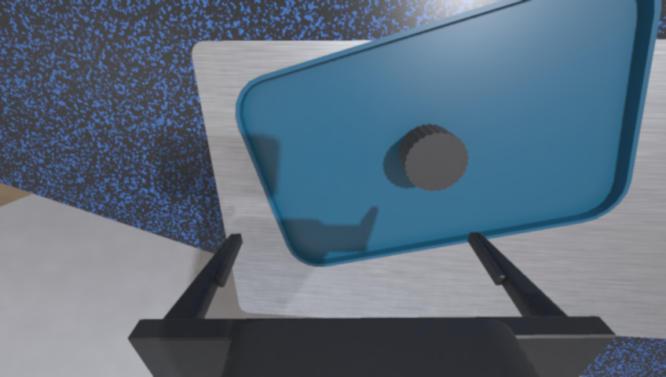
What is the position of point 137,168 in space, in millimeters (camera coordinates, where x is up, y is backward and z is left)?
(16, -218, 158)

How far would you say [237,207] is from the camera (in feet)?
0.742

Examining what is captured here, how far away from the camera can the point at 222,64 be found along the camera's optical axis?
0.181m

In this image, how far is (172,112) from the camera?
198 mm

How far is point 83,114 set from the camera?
0.665 feet

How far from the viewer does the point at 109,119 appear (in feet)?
0.667

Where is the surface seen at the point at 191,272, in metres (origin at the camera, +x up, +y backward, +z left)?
(-0.197, -0.638, 0.334)

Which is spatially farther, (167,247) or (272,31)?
(167,247)

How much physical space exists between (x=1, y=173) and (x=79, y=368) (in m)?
0.365

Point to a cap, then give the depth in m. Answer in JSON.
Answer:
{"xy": [433, 157], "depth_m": 0.166}

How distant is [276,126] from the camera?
192 millimetres

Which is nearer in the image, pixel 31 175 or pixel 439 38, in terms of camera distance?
pixel 439 38

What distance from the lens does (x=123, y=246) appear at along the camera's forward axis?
0.634m

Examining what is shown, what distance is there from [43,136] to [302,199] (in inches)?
8.24

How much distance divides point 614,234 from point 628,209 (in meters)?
0.022

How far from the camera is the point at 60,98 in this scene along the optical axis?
199 mm

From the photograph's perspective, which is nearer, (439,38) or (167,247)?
(439,38)

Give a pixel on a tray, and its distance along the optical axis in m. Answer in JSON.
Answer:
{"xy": [473, 81], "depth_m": 0.172}

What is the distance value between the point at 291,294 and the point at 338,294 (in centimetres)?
4.6
